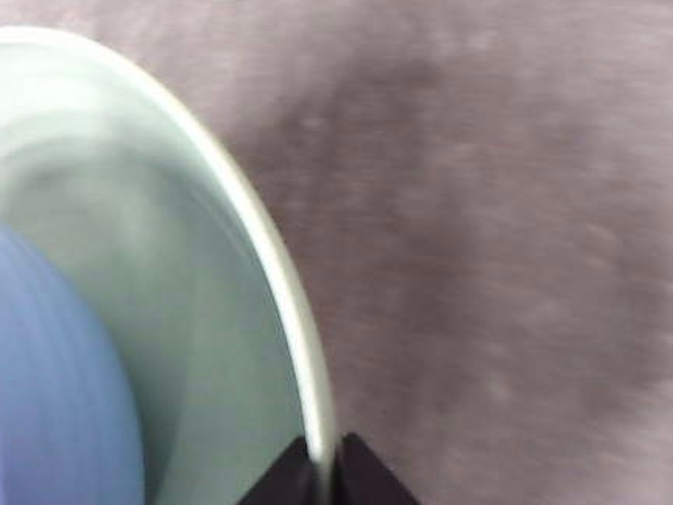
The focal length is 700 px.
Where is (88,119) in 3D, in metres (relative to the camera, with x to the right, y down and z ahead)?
(-0.057, -0.031, 0.163)

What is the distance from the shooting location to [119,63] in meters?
0.147

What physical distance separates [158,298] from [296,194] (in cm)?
12.4

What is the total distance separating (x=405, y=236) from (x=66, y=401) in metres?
0.150

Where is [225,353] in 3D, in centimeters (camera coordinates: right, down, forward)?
(-2.4, 2.2, 14.9)

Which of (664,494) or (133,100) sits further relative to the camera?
(664,494)

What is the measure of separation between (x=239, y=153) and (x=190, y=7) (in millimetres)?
93

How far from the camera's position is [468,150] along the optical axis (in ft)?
0.801

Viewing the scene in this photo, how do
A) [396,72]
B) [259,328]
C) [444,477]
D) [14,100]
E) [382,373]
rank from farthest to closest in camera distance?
[396,72] > [382,373] > [444,477] > [14,100] > [259,328]

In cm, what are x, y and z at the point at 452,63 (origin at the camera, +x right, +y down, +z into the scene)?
(4.2, -6.8, 25.8)

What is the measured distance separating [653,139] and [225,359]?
145 mm

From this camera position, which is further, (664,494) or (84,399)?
(664,494)

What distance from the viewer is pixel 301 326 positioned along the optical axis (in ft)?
0.386

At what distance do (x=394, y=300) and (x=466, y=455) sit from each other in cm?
5.8

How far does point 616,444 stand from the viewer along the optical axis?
0.193 m

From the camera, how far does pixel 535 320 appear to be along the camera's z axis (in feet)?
0.704

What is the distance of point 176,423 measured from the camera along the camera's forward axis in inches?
6.02

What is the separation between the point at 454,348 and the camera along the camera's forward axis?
0.226 m

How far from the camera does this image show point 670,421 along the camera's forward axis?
0.616ft

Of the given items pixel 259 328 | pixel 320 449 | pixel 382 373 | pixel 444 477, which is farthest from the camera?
pixel 382 373

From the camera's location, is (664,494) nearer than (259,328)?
No

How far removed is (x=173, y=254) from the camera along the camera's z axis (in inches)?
6.26

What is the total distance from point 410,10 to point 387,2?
1.2 centimetres
